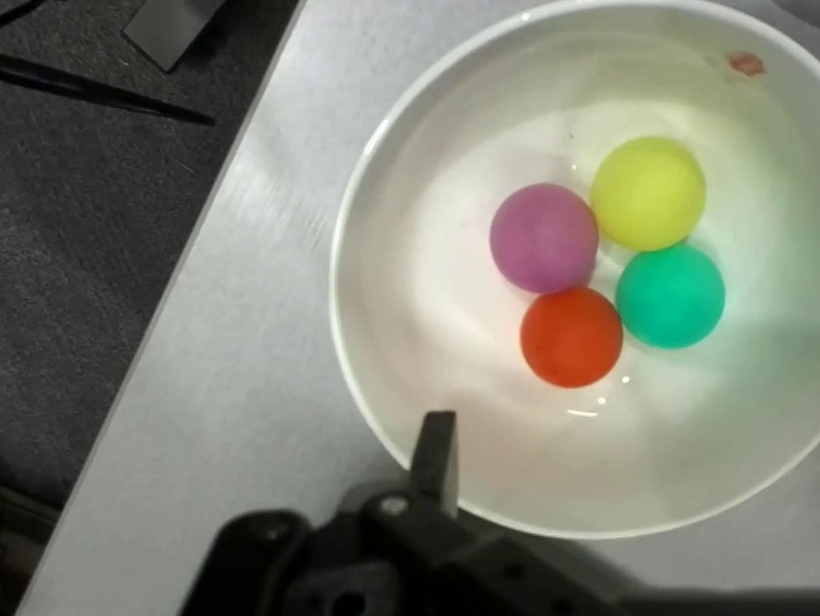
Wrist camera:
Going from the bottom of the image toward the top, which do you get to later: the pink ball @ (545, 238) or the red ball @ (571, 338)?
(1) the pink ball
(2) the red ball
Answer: (1) the pink ball
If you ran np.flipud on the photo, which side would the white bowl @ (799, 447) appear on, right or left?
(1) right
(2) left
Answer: (1) right
